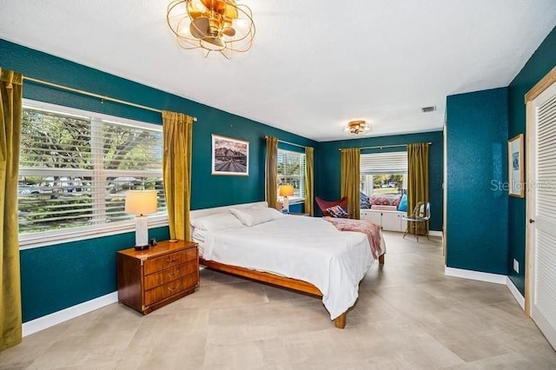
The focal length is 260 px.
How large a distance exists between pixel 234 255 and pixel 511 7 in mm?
3251

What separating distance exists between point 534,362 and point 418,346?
0.75 metres

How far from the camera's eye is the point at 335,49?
2307 mm

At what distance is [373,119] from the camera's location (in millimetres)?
4883

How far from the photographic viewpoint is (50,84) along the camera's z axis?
2344mm

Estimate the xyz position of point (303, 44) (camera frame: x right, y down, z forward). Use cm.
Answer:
(22, -121, 221)

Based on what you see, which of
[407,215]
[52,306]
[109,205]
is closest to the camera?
[52,306]

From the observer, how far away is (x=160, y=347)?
6.68 ft

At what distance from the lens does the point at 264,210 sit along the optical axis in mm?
4336

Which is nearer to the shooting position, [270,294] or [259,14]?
[259,14]

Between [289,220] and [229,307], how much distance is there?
190 cm

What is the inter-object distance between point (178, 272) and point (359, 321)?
1939mm

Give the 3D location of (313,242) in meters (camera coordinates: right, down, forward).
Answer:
(0.38, 0.63, 2.78)

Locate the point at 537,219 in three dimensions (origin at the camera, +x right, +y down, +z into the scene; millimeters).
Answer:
(2333, 309, 2307)

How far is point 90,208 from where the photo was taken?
267 centimetres

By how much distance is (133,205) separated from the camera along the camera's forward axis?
2639mm

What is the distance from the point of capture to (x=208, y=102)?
12.8 feet

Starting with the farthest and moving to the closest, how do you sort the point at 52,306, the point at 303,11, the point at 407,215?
the point at 407,215 > the point at 52,306 > the point at 303,11

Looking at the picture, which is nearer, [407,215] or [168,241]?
[168,241]

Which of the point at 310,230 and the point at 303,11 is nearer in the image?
the point at 303,11

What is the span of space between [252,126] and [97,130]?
2.67 metres

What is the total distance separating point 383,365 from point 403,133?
5697mm

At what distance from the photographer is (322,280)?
7.91 feet
